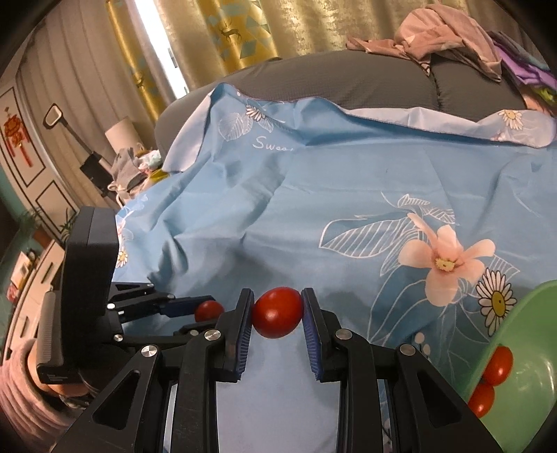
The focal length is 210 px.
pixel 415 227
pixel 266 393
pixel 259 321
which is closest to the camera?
pixel 259 321

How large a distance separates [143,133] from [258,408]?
1340 millimetres

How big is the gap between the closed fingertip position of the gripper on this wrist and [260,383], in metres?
0.086

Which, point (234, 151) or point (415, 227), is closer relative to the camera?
point (415, 227)

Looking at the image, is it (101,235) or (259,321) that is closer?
(101,235)

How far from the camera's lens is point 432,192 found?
21.6 cm

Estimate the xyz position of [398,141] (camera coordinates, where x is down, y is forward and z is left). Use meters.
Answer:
(-0.187, 0.334, -0.233)

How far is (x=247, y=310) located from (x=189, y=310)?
0.118 metres

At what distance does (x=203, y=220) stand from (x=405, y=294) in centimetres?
25.8

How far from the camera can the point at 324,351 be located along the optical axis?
0.073m

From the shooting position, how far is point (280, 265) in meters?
0.215

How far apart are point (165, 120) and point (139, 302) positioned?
1.904 feet

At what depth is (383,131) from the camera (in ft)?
1.132

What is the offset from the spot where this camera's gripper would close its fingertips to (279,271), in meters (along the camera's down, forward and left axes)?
(-0.004, 0.085, 0.000)

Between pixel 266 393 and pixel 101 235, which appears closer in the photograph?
pixel 101 235

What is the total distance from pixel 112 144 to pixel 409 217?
4.119 ft

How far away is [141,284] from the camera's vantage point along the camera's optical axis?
18.1 centimetres

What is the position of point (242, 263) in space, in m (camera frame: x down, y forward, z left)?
(0.028, 0.234, 0.039)

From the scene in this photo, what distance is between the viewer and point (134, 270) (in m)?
0.267

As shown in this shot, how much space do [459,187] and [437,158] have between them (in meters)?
0.084

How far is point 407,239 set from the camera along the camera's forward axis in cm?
16.3

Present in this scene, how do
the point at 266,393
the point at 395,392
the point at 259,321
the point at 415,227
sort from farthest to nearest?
the point at 415,227, the point at 266,393, the point at 259,321, the point at 395,392

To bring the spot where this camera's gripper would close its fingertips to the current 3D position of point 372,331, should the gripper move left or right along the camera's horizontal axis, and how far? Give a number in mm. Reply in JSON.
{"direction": "right", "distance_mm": 76}

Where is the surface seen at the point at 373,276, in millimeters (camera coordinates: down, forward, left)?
(34, 176, -86)

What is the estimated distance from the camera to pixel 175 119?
48.6 cm

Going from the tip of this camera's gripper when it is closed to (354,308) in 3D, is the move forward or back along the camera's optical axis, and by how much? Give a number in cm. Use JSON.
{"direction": "forward", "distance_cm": 3.9}

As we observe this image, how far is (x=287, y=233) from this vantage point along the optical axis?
21.7cm
